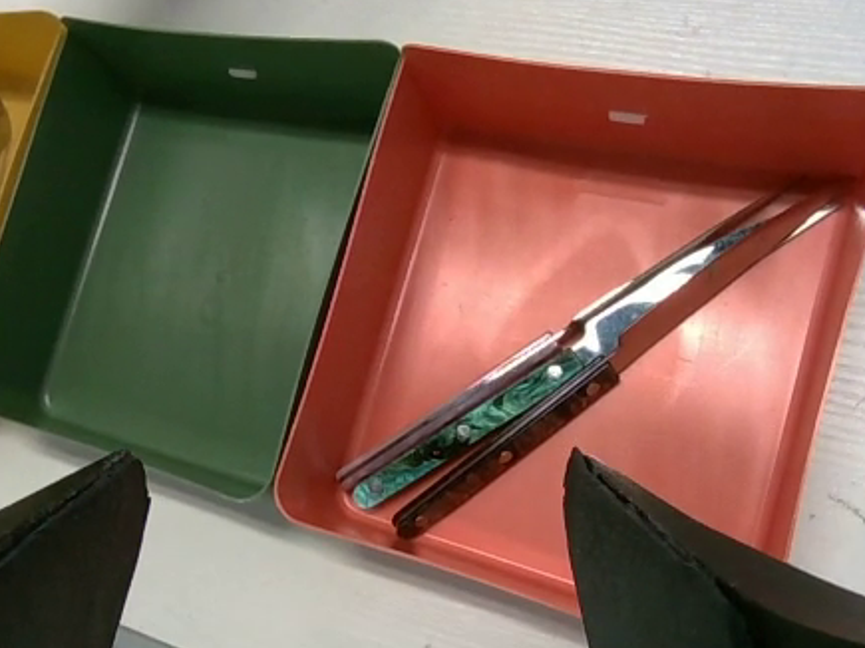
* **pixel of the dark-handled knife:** x=518, y=454
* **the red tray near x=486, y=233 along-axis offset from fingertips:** 199 mm
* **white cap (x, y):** no white cap in this image
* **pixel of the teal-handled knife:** x=486, y=416
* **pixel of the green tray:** x=187, y=253
